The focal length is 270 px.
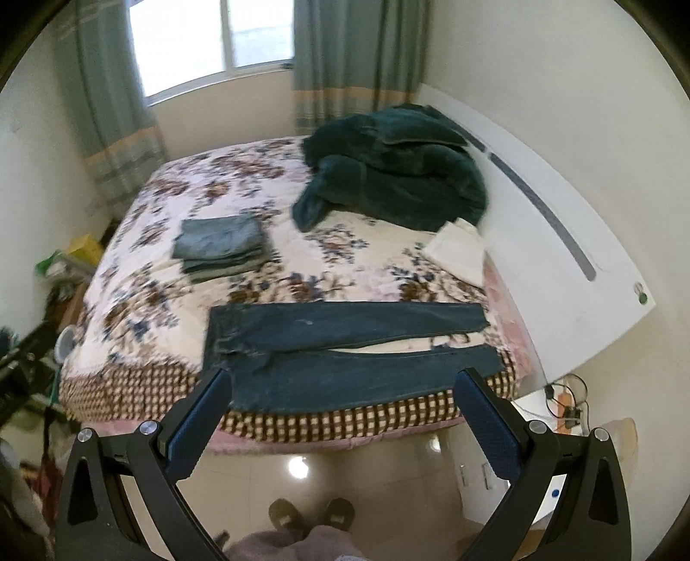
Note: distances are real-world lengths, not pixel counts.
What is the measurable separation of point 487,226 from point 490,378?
25.70 inches

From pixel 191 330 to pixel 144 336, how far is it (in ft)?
0.664

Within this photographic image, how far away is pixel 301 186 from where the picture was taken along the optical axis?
3.905 ft

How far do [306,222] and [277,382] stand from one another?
627 mm

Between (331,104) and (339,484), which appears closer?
(339,484)

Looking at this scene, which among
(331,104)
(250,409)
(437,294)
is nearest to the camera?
(250,409)

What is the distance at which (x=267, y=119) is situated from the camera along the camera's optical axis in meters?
1.582

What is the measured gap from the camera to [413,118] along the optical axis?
3.088 feet

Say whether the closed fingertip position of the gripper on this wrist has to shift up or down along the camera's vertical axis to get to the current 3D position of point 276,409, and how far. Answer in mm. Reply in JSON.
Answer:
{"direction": "down", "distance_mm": 264}

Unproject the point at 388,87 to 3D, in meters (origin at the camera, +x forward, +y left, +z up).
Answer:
(1.420, -0.310, 1.431)

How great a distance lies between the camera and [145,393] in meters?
0.593

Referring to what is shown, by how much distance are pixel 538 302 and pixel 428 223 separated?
53.9 cm

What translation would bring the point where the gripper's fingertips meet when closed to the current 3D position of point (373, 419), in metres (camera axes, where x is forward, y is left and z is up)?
(0.488, -0.072, -0.288)

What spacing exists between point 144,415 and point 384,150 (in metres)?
1.266

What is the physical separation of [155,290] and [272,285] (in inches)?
18.99

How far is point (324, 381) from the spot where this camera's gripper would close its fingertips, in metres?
0.576

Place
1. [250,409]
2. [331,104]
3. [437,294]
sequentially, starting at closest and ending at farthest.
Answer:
[250,409], [437,294], [331,104]

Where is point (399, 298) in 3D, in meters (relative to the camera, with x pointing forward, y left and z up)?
(0.840, -0.178, -0.021)

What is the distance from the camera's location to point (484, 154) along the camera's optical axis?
949mm

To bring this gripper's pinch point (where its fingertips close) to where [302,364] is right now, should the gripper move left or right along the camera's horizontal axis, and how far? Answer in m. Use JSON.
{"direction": "left", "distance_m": 0.117}

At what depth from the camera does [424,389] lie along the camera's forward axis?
0.655 meters

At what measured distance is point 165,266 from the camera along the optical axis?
88.7cm

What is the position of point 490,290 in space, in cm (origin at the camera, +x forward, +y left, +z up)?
(87.4, -54.3, 0.8)

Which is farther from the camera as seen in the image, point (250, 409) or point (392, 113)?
point (392, 113)

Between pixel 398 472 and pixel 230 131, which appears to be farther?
pixel 230 131

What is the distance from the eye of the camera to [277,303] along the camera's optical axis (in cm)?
81.8

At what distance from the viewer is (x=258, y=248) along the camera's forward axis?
84.4 cm
